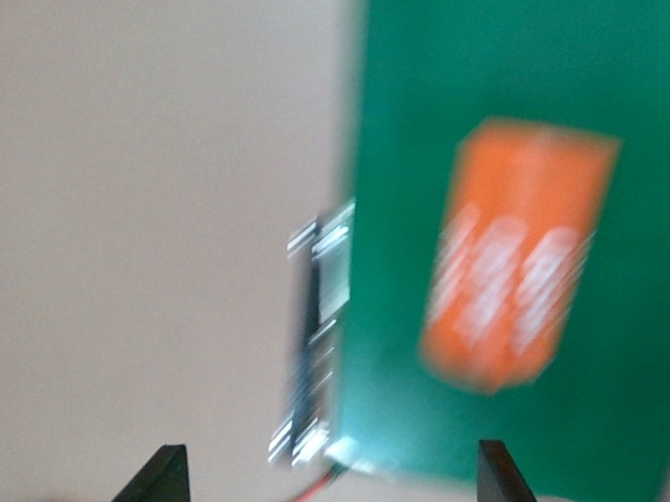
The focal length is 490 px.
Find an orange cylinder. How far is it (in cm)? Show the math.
Position in the image: (513, 258)
Edge pixels: (478, 390), (544, 125)
Span in the image = sqrt((544 - 478)^2 + (390 - 125)^2) = 273 px
Actual span ≈ 11.2 cm
Distance from the camera = focal length * actual span / span in the image = 490 * 11.2 / 273 = 20.1 cm
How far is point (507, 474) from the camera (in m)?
0.13
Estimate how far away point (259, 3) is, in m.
0.24
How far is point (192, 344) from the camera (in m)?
0.32
